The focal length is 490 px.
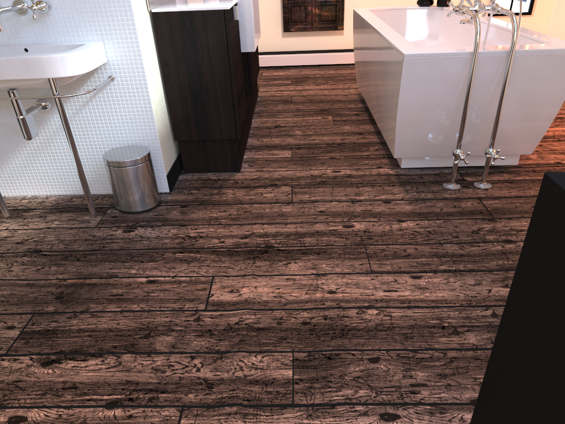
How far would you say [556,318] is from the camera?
2.22ft

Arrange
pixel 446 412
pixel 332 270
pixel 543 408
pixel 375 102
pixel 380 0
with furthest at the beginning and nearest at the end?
pixel 380 0
pixel 375 102
pixel 332 270
pixel 446 412
pixel 543 408

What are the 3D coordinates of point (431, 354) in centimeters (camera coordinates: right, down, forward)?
(45, 37, 149)

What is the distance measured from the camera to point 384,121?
281cm

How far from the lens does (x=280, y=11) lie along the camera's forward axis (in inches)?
208

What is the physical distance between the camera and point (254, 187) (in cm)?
258

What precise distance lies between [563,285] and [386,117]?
7.23ft

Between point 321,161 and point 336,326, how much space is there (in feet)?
4.81

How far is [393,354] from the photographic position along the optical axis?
58.8 inches

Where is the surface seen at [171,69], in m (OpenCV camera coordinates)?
(-0.56, -0.82, 2.47)

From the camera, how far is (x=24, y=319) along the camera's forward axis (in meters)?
1.70

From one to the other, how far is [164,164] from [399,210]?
3.93ft

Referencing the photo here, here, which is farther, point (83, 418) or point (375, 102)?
point (375, 102)

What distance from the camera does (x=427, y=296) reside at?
173 centimetres

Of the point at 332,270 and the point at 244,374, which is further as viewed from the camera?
the point at 332,270

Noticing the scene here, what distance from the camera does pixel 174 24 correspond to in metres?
2.36

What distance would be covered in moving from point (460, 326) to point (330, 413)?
555mm

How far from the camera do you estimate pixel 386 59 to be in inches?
103

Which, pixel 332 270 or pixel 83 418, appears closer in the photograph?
pixel 83 418

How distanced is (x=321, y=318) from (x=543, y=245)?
1011 mm

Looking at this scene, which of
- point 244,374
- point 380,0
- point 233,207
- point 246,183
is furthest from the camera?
point 380,0

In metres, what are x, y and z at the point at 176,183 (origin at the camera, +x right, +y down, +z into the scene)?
(-0.58, -0.27, 2.68)

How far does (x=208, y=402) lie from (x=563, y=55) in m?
2.09
